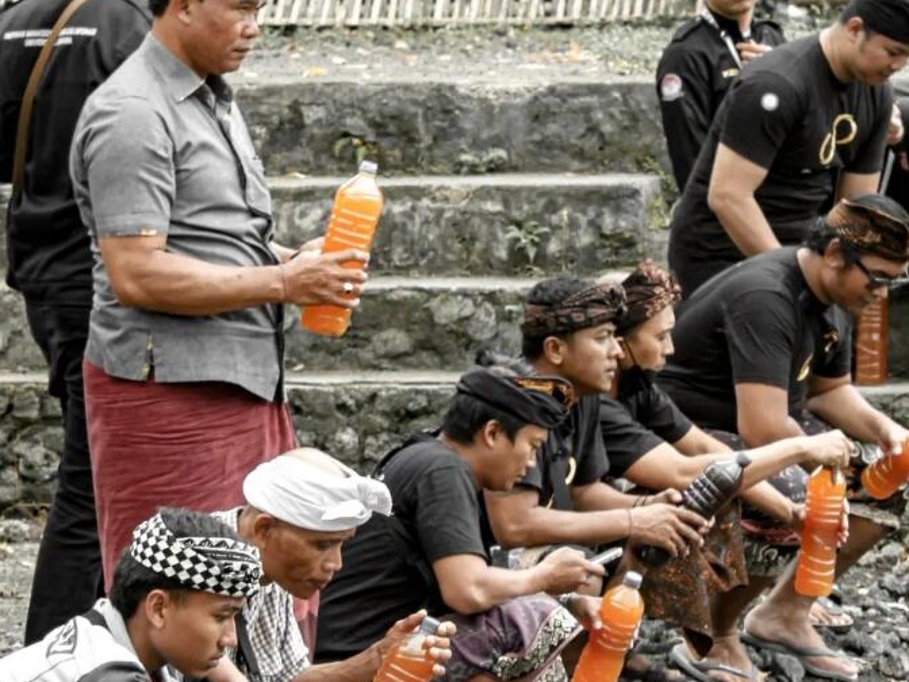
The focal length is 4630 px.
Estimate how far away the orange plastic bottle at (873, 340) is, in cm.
1869.2
